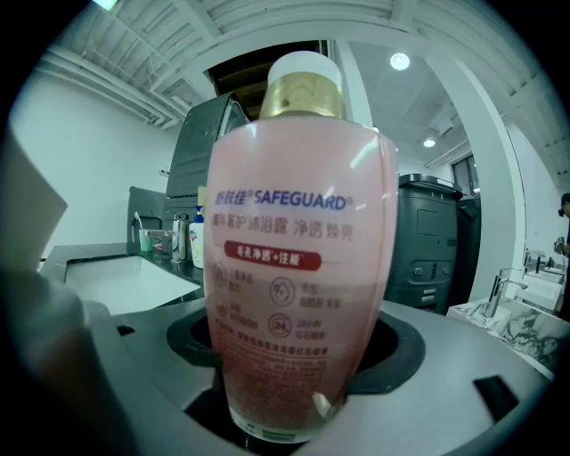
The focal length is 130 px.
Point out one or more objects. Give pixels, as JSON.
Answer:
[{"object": "bottle", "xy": [301, 249]}]

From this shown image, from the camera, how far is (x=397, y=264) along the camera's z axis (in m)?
0.555

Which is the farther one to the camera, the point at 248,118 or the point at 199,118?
the point at 248,118

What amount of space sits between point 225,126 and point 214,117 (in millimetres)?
130

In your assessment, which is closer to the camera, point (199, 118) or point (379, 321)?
point (379, 321)

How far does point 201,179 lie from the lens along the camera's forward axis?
2.421ft

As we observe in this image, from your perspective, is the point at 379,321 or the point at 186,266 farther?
the point at 186,266

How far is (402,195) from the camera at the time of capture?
22.58 inches

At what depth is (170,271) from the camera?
0.326 meters

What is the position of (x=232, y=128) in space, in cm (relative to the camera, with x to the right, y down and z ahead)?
(-41.4, -75.7, 83.9)

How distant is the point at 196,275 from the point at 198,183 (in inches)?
26.35

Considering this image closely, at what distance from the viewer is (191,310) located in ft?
0.199

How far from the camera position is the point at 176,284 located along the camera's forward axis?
29.8 cm

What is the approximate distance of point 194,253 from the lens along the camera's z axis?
0.377 m

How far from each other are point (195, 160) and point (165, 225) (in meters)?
0.541

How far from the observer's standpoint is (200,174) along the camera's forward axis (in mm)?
740

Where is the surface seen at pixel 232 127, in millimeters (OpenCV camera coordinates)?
(-416, -755, 826)

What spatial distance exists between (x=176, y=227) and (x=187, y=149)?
0.793 meters
